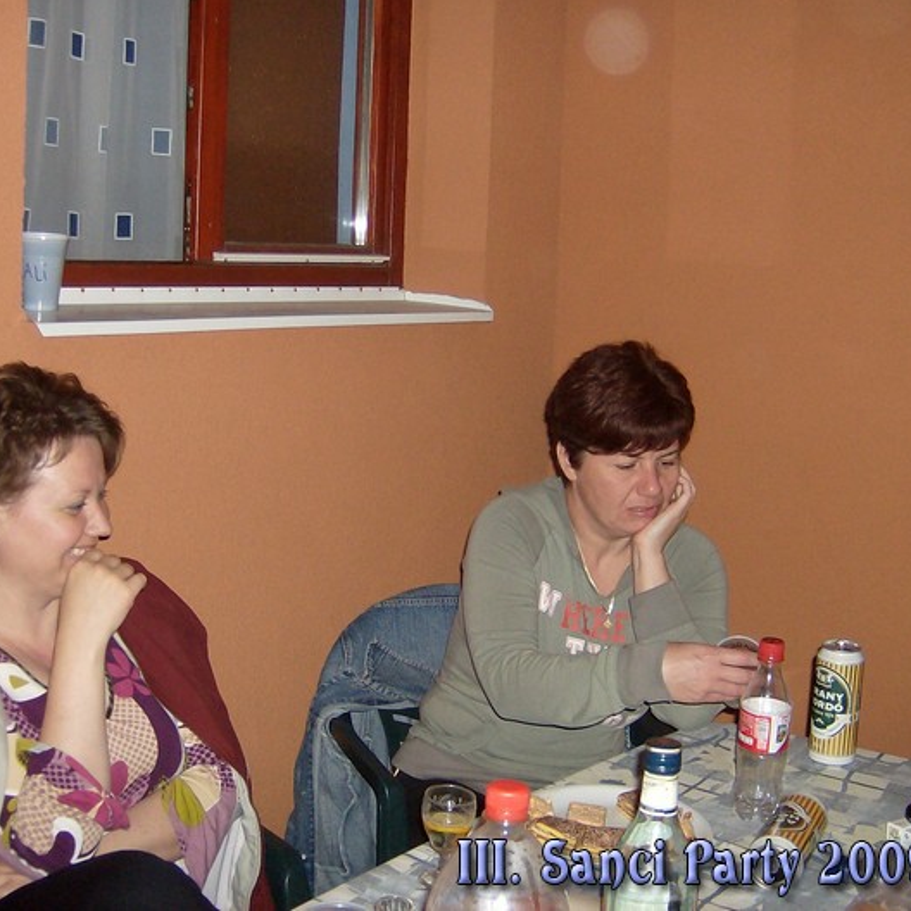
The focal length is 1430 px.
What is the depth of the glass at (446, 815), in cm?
161.8
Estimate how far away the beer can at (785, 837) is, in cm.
170.0
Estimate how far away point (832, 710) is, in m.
2.044
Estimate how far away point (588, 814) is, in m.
1.782
